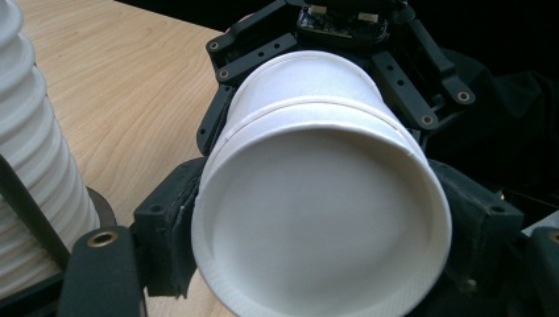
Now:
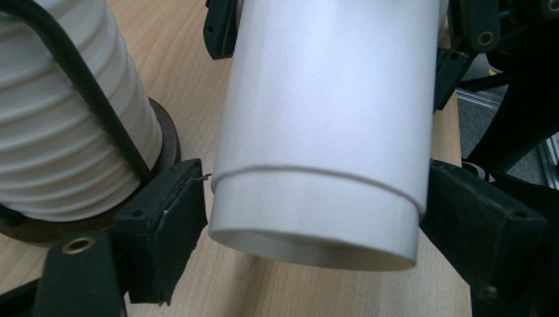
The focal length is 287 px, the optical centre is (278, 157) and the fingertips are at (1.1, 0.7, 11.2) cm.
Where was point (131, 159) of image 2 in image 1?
[49, 247]
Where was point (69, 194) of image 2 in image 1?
out of view
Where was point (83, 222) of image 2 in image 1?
out of view
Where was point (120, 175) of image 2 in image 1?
[33, 265]
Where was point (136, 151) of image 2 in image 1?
[57, 237]
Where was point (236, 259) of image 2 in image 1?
out of view
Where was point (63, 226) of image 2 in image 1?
out of view
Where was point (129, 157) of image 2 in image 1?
[48, 245]
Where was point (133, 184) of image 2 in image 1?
[50, 272]
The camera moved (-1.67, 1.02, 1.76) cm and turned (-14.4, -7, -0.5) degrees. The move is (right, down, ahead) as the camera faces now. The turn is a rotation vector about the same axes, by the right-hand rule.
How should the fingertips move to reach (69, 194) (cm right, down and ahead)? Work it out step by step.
In image 1: out of view, so can't triangulate
Depth ≈ 12.6 cm
Right of the camera = (x - centre x) * depth / focal length = (69 - 278) * 12.6 / 287 = -9.2 cm
Down from the camera = (y - centre y) * depth / focal length = (194 - 157) * 12.6 / 287 = 1.6 cm
Offset = (right, down, depth) - fingertips = (-9.2, 1.6, 12.6) - (1.1, 0.7, 11.2) = (-10.3, 0.9, 1.4) cm
Between the fingers? no
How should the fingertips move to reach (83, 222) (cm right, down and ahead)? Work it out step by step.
In image 1: out of view, so can't triangulate
Depth ≈ 14.5 cm
Right of the camera = (x - centre x) * depth / focal length = (83 - 278) * 14.5 / 287 = -9.9 cm
Down from the camera = (y - centre y) * depth / focal length = (222 - 157) * 14.5 / 287 = 3.3 cm
Offset = (right, down, depth) - fingertips = (-9.9, 3.3, 14.5) - (1.1, 0.7, 11.2) = (-11.0, 2.6, 3.3) cm
Between the fingers? no
